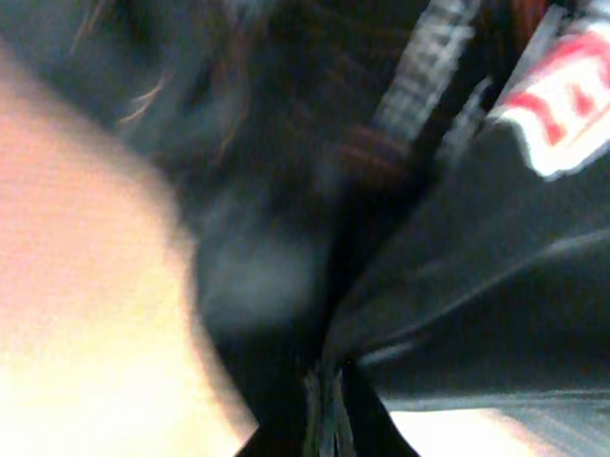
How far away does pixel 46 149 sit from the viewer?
0.128 m

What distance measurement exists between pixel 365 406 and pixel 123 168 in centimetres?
9.8

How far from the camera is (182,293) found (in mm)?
149

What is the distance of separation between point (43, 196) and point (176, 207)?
0.150ft

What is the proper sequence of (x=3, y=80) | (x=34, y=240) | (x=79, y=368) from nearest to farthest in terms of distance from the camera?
(x=3, y=80) → (x=34, y=240) → (x=79, y=368)

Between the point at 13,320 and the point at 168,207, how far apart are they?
9.9 centimetres

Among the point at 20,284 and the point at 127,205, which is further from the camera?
the point at 20,284

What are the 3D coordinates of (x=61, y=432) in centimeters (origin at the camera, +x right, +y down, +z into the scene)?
(-12.4, 10.4, 21.5)

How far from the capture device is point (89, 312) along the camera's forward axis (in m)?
0.164

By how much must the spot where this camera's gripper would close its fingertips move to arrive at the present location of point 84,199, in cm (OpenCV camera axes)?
(-7.5, -4.3, 4.0)

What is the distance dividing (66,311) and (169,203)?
0.246 ft

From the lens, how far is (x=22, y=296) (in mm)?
165

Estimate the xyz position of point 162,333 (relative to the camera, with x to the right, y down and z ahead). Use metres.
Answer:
(-0.055, 0.041, 0.163)

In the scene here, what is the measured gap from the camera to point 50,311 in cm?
16.7

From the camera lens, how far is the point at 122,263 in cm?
14.7

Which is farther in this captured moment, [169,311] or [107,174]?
[169,311]

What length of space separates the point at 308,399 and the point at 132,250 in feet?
0.313

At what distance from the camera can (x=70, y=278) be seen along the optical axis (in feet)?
0.509

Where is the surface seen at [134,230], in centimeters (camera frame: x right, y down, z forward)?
(-5.6, 0.1, 13.8)

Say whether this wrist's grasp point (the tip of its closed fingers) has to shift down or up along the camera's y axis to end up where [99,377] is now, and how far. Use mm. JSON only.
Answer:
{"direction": "down", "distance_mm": 32}

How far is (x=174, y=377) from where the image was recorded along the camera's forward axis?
0.176 meters

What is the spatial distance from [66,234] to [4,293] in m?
0.048

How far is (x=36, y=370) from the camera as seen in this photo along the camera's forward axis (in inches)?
7.46

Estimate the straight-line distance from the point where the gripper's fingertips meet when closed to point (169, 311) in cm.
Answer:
8.2

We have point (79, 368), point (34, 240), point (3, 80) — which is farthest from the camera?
point (79, 368)

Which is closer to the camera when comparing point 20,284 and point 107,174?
point 107,174
